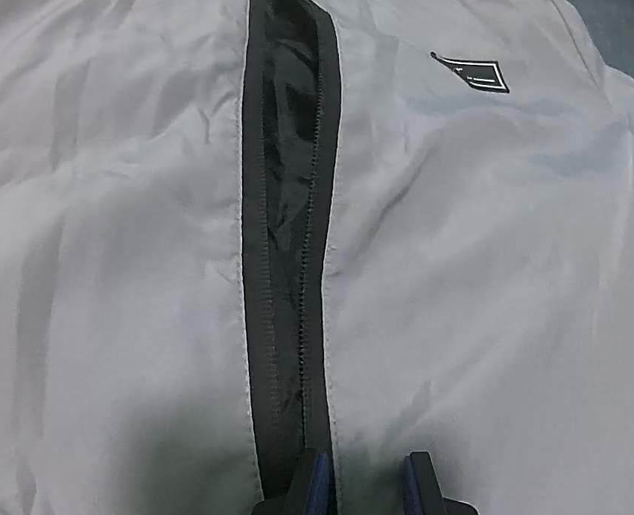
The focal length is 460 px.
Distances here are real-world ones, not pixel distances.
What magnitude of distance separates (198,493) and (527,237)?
0.495 feet

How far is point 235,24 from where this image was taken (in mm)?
188

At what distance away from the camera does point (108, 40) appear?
156 millimetres

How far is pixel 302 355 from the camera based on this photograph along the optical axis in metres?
0.131

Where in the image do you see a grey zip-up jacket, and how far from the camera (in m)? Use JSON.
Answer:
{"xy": [510, 279], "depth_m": 0.159}

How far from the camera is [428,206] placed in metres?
0.169

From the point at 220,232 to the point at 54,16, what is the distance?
124 millimetres

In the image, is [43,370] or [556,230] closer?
[43,370]

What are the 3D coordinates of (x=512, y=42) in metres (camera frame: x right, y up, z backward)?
(0.123, 0.148, -0.261)

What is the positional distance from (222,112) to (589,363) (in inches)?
6.69

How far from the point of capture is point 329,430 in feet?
0.401

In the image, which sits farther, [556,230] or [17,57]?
[556,230]

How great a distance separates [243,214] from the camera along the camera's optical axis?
0.150 m

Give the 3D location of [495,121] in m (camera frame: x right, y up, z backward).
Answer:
(0.087, 0.072, -0.212)

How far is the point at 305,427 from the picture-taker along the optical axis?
0.395ft

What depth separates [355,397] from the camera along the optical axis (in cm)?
12.9

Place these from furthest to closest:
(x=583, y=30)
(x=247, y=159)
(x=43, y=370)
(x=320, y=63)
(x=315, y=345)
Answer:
(x=583, y=30) → (x=320, y=63) → (x=247, y=159) → (x=315, y=345) → (x=43, y=370)

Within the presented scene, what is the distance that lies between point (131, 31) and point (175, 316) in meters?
0.123
